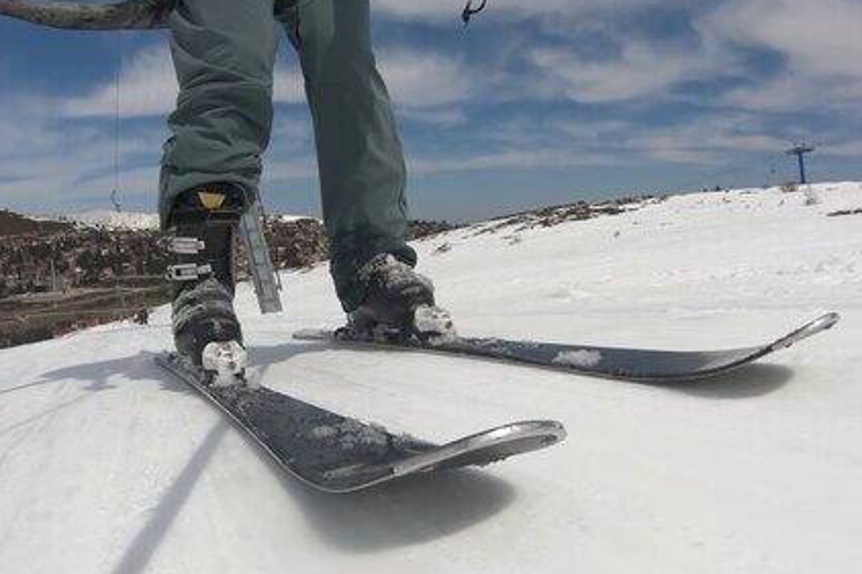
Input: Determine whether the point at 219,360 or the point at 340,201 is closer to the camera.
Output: point at 219,360
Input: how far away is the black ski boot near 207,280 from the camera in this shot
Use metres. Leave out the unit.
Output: 2.13
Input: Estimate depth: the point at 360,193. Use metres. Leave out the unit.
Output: 2.57
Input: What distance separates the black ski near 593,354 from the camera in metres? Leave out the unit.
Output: 1.85
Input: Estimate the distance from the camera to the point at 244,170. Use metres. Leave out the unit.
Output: 2.22
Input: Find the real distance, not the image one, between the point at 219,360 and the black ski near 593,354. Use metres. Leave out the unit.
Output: 0.63
